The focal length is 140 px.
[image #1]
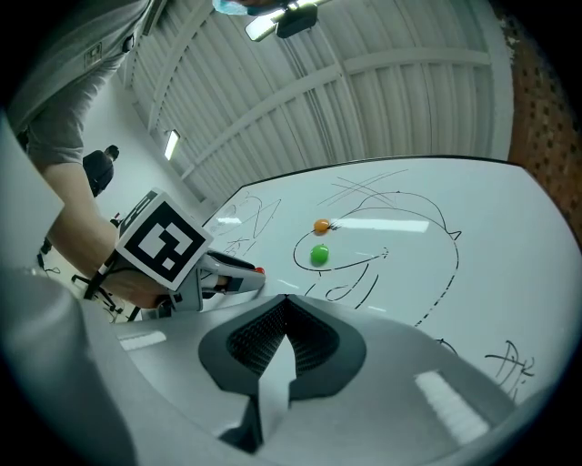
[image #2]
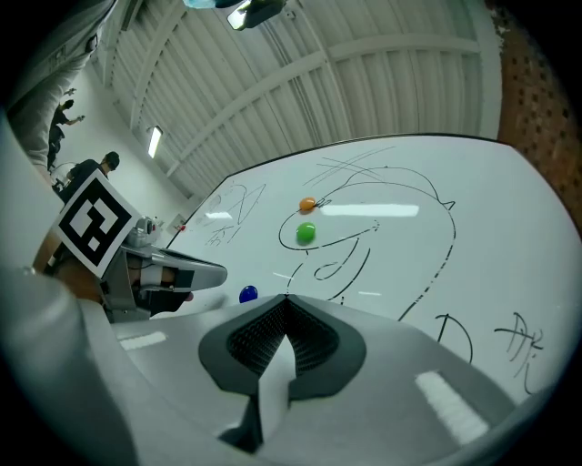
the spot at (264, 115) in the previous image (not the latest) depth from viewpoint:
1343 mm
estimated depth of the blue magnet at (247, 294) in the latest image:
165 mm
